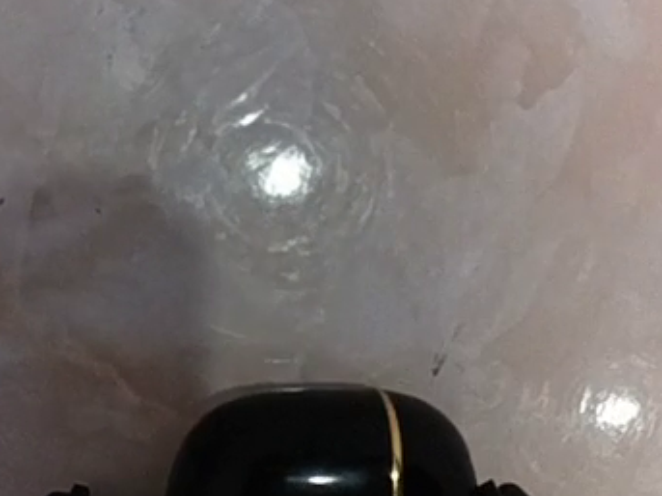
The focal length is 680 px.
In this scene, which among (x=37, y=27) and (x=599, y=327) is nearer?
(x=37, y=27)

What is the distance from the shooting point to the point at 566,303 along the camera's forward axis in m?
0.115

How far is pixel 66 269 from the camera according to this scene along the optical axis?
98 mm

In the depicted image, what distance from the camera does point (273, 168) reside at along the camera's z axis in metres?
0.104

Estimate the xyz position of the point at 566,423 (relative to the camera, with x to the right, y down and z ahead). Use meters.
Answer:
(0.042, 0.032, 0.115)

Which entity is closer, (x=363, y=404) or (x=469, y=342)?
(x=363, y=404)

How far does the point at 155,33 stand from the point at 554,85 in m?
0.069

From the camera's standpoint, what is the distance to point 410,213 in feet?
0.357

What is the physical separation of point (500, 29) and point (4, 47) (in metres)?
0.083

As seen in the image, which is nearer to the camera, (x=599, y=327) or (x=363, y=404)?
(x=363, y=404)

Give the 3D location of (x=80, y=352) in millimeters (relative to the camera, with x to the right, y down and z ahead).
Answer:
(-38, 16, 98)

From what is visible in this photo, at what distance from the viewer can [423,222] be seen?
0.109 m

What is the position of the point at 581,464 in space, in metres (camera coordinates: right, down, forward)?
(0.046, 0.040, 0.116)

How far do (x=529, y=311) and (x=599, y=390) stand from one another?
0.85 inches

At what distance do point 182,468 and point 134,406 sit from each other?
17 millimetres

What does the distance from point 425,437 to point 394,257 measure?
30 millimetres

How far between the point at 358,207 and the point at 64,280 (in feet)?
0.153

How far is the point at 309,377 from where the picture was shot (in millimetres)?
106

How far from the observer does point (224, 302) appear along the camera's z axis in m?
0.103

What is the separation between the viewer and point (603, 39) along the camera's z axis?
0.117 m

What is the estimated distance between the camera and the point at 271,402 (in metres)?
0.090
